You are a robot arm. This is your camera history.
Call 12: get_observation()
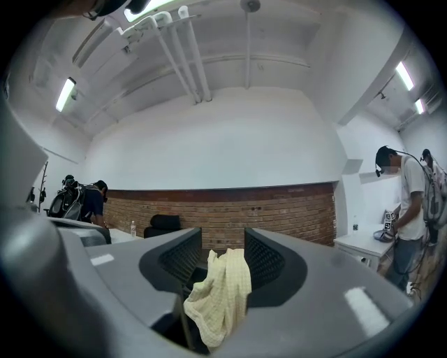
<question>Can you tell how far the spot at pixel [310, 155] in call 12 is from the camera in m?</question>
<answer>It's about 1.040 m away.</answer>
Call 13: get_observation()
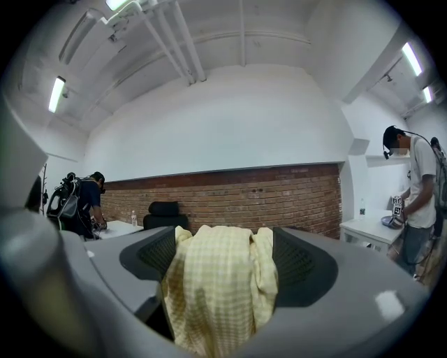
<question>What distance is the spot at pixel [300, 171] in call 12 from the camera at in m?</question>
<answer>The spot at pixel [300, 171] in call 12 sits about 1.021 m away.</answer>
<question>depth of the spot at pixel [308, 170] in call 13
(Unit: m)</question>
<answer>I'd say 0.987 m.</answer>
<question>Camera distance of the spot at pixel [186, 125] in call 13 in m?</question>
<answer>Approximately 1.126 m.</answer>
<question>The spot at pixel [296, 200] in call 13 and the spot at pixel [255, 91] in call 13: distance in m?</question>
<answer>It's about 1.355 m.</answer>
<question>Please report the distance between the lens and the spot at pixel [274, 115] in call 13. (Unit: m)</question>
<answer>Depth: 0.988 m.</answer>
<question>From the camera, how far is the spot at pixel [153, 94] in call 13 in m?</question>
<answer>It's about 1.323 m away.</answer>
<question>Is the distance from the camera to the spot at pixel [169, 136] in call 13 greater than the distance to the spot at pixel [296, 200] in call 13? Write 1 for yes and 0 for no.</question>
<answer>1</answer>
